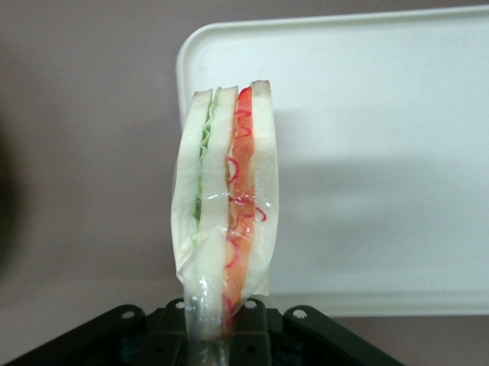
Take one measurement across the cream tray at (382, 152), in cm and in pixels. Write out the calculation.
Actual size ≈ 27.4 cm
Opposite edges: (332, 16), (336, 315)
Size in pixels = √((336 - 332)² + (315 - 16)²) = 299 px
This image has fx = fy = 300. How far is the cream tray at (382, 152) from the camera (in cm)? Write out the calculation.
Depth = focal length × actual size / size in pixels = 300 × 27.4 / 299 = 27.5 cm
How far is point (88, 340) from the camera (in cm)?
9.5
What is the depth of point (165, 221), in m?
0.287
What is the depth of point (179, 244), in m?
0.120
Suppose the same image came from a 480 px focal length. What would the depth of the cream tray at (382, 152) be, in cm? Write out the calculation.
Depth = focal length × actual size / size in pixels = 480 × 27.4 / 299 = 44.0 cm
